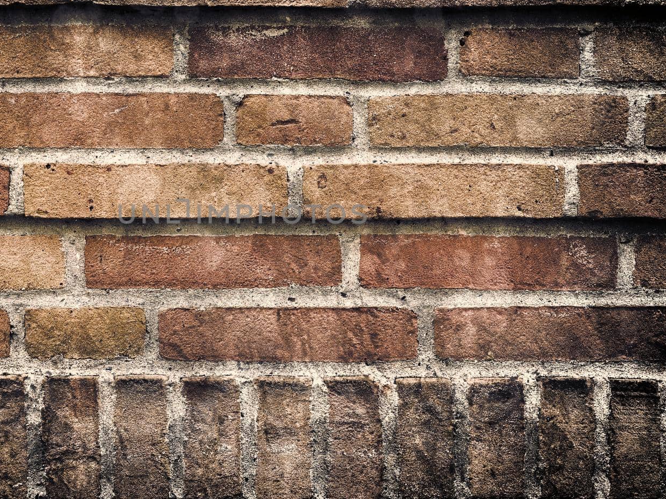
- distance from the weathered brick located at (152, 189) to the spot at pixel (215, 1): 177 millimeters
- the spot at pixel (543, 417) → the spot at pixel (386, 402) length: 141 millimeters
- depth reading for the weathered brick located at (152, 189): 583 millimeters
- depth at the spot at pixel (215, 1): 574 millimeters
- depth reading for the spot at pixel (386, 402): 583 millimeters
